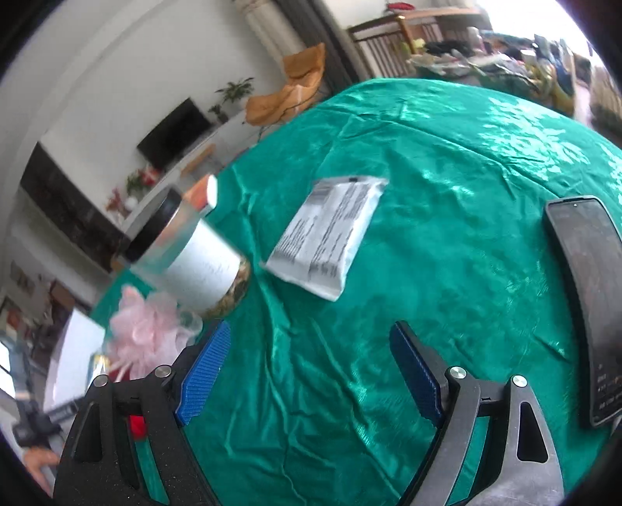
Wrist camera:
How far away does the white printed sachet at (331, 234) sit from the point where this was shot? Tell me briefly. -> Estimated at 19.2 centimetres.
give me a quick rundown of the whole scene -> A gripper with blue pads is over a table covered in shiny green fabric, with a few small items on it including a clear jar with a black lid and a pink ruffled item. Behind it is a living space with a tan chair, a wall-mounted screen and some plants. Another gripper-like device and part of a hand show at the lower left.
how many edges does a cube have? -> A cube has 12 edges.
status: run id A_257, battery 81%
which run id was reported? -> The run id is A_257.
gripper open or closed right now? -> Open, nothing between the jaws
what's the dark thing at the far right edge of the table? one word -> Phone
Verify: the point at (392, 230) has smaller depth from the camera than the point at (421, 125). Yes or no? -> yes
